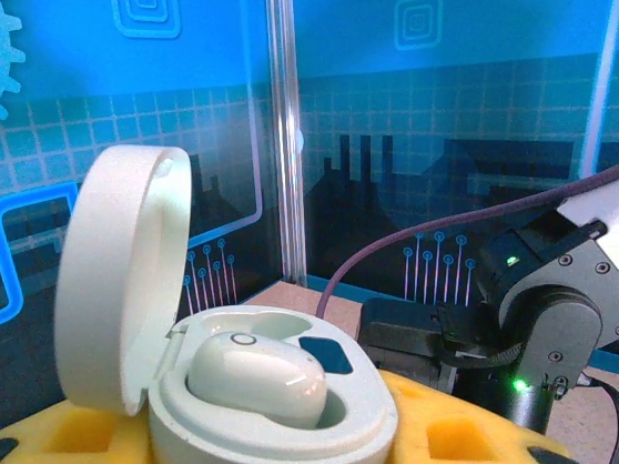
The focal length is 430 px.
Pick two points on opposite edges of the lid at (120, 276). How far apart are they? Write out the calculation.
Real size ≈ 4.2 cm
Edge pixels: (99, 407), (141, 147)
Size in pixels = √((141 − 99)² + (407 − 147)²) = 263 px
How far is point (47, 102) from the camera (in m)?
0.541
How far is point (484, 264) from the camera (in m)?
0.276
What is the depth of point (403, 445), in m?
0.066
